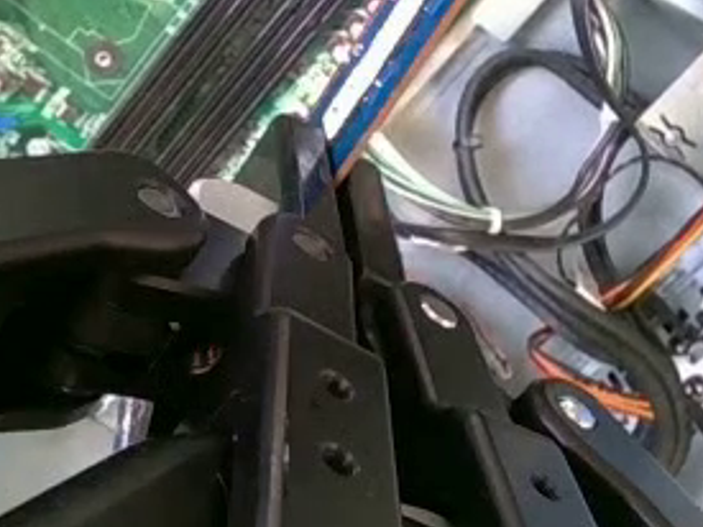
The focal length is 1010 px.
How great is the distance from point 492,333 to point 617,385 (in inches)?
2.38

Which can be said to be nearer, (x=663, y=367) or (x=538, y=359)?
(x=663, y=367)

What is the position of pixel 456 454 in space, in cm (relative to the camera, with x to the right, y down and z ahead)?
(1.0, 1.8, 9.8)

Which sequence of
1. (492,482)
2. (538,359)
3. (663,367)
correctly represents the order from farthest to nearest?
1. (538,359)
2. (663,367)
3. (492,482)

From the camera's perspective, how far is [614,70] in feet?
1.002

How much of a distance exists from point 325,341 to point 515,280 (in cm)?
23.8

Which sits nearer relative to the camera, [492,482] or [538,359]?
[492,482]

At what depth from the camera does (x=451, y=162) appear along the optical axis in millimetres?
358

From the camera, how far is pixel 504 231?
1.006ft

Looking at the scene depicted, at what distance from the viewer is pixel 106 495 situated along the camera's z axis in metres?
0.077

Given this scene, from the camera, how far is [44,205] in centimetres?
9.7

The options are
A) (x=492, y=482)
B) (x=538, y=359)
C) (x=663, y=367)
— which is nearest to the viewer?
(x=492, y=482)

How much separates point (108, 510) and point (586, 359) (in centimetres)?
30.9

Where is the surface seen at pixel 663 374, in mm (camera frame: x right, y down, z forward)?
(92, 33, 309)

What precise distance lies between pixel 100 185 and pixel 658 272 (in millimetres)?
248

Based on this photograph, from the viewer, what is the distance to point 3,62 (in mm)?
314

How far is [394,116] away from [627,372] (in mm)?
113

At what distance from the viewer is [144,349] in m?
0.108

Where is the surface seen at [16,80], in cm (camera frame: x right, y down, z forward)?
(-10.9, -5.9, 31.7)

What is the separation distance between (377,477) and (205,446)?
0.015 metres

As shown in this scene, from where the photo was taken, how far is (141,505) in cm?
7.8

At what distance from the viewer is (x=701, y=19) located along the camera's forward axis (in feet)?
0.796
